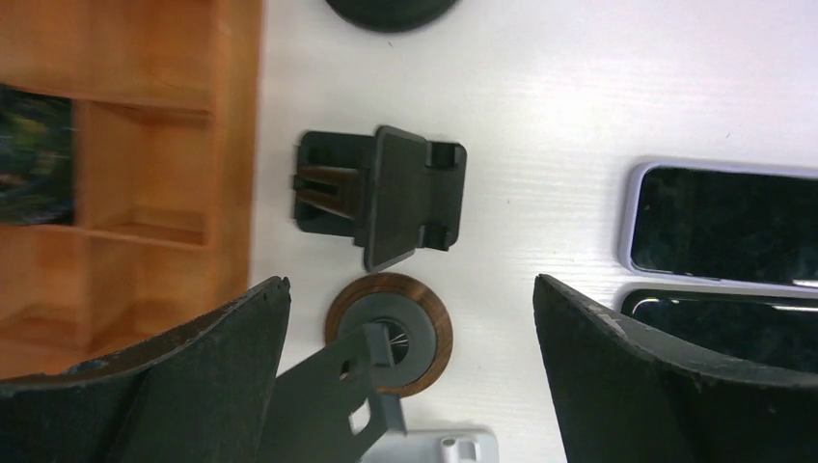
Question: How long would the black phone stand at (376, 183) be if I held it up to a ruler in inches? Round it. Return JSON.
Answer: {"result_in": 4}

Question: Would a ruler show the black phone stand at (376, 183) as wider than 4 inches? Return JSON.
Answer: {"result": false}

